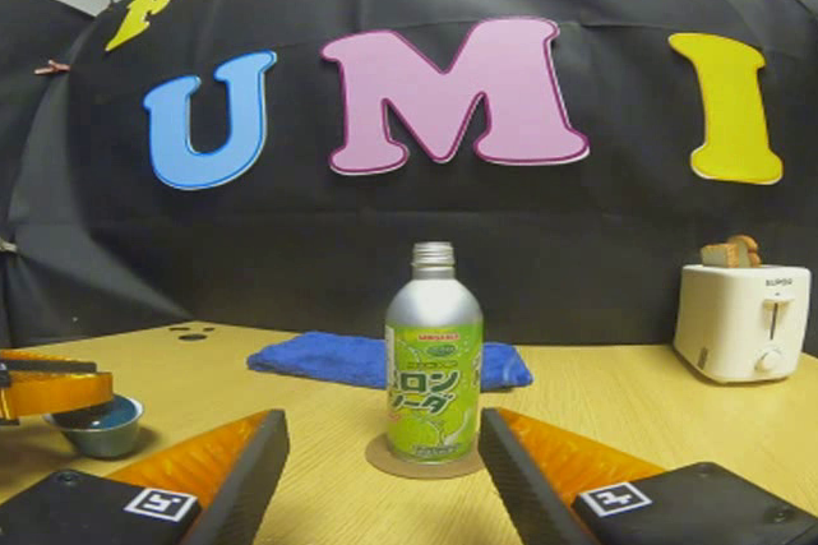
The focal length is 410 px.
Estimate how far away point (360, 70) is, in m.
0.552
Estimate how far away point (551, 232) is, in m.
0.526
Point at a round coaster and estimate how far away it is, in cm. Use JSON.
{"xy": [412, 470], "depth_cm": 26.6}
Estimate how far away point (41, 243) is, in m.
0.610
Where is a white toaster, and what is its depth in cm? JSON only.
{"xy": [725, 323], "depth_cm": 32.7}
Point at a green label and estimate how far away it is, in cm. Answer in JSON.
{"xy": [435, 355], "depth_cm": 25.9}
